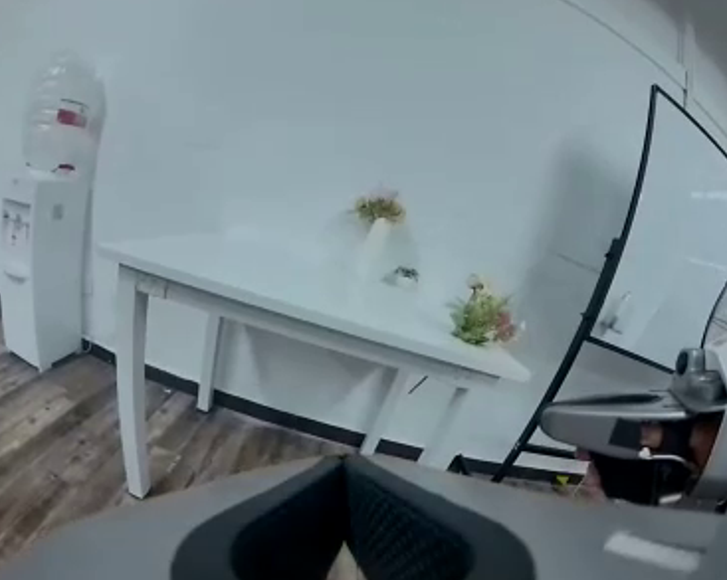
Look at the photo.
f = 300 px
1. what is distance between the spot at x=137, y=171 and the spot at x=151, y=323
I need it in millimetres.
Best guess: 656 millimetres.
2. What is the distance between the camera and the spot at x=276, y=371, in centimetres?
117.7 centimetres from the camera.
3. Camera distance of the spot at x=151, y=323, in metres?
1.129 metres, roughly.
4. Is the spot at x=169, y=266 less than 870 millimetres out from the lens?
yes
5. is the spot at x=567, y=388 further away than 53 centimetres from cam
yes
